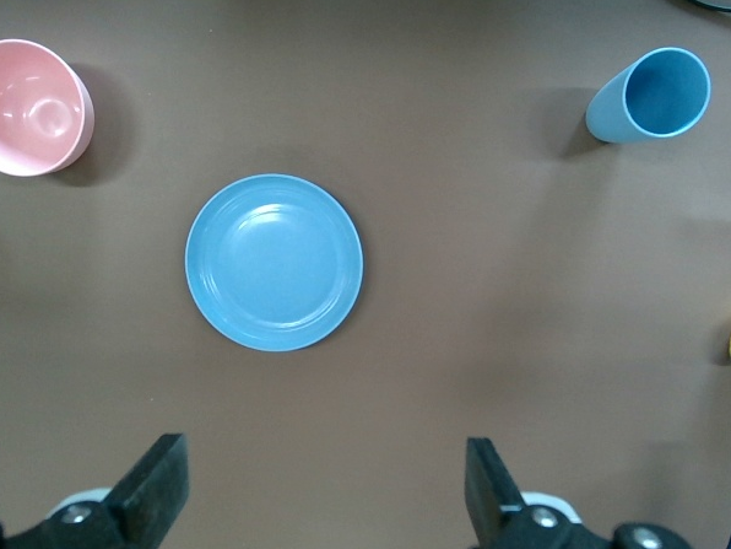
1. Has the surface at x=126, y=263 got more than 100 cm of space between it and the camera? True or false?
false
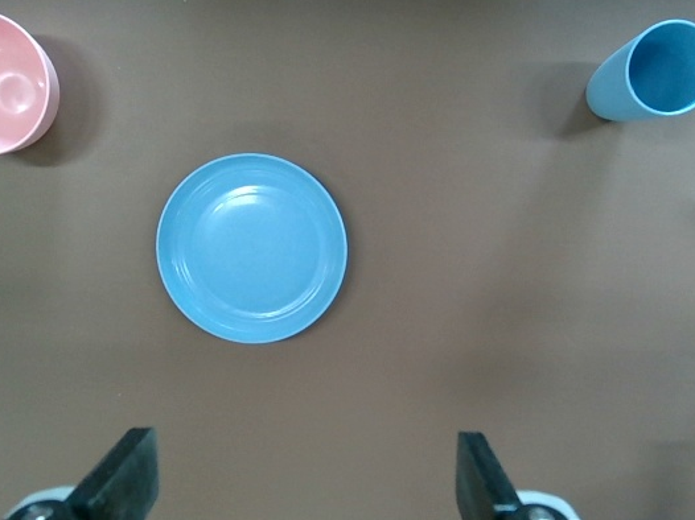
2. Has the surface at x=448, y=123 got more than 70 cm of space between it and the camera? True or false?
false
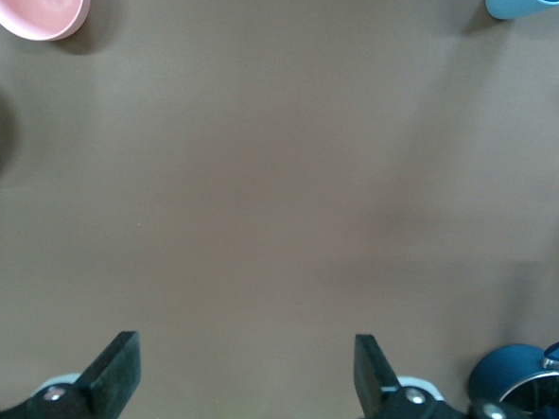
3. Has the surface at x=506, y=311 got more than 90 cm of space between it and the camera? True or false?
false
